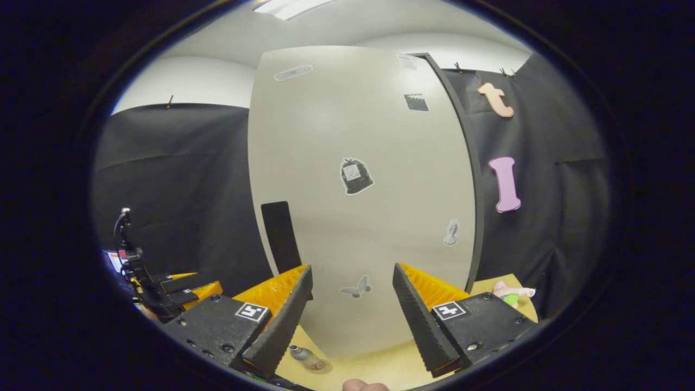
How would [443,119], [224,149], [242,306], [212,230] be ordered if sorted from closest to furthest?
[242,306] < [443,119] < [212,230] < [224,149]

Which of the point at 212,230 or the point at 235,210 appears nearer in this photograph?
the point at 212,230

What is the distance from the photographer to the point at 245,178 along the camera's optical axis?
3.260 feet

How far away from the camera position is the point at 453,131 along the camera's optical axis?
0.716 feet

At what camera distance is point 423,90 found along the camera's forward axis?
21.6cm

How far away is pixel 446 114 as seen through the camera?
21.7 cm

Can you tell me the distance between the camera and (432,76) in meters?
0.213

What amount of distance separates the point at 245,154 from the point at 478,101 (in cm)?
143.7

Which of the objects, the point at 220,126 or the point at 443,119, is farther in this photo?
the point at 220,126

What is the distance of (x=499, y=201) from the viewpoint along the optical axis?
0.511 m

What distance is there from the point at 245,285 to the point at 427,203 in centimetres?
109.8

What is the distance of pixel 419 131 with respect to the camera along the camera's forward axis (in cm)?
22.1

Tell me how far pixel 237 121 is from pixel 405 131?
51.17 inches

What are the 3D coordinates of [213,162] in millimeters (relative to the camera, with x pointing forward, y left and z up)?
(818, 839, 260)

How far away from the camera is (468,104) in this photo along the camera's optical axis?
555 mm

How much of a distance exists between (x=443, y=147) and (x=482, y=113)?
2.187 ft

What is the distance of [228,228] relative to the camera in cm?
83.3

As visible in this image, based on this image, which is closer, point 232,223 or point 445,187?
point 445,187

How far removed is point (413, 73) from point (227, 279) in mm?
1235

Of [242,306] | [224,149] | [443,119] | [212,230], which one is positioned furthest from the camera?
[224,149]

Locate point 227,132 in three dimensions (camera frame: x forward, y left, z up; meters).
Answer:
(0.910, 0.837, 0.530)

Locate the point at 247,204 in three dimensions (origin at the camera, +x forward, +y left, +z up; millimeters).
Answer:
(973, 641, -34)

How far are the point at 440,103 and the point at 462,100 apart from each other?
0.634m
